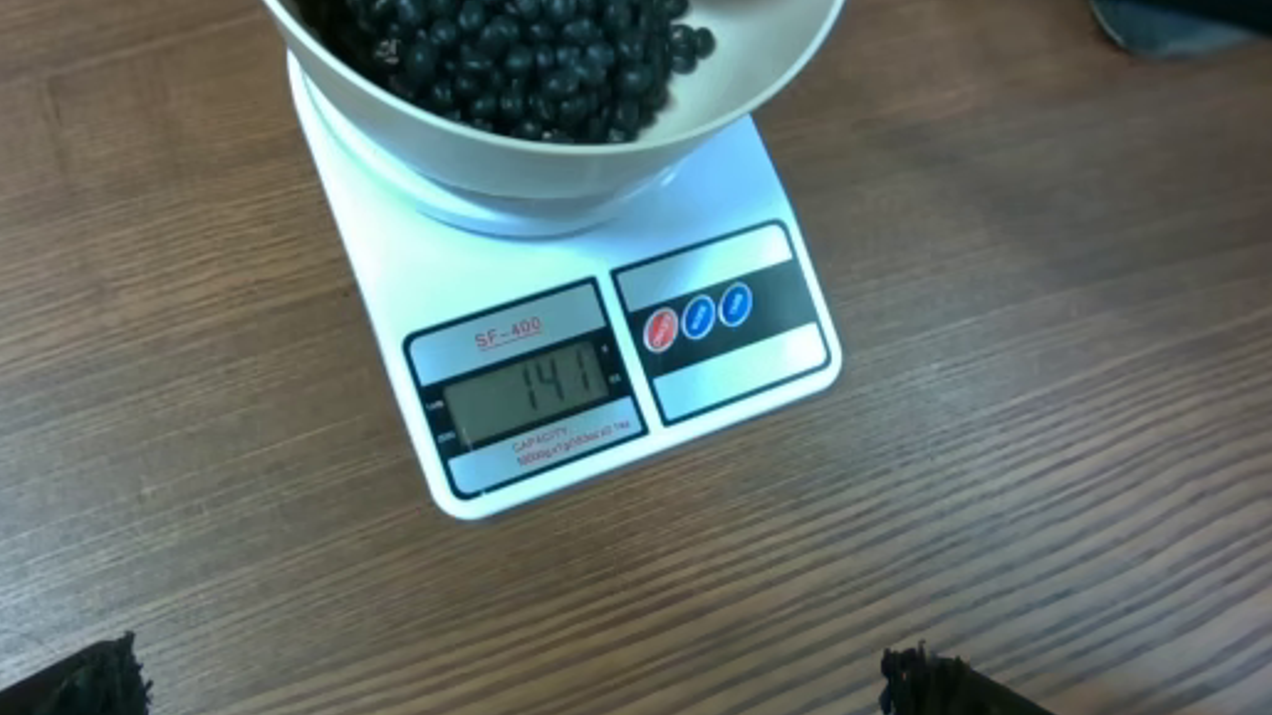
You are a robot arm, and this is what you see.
- Does the display stretch wider than 0.3 in?
A) No B) Yes
- B)
- Let me know the length of the display.
A) 4.6 in B) 7.1 in C) 2.0 in D) 3.0 in
- C)
- Need depth of the display from the camera.
A) 10.3 in B) 17.6 in C) 6.1 in
- A)
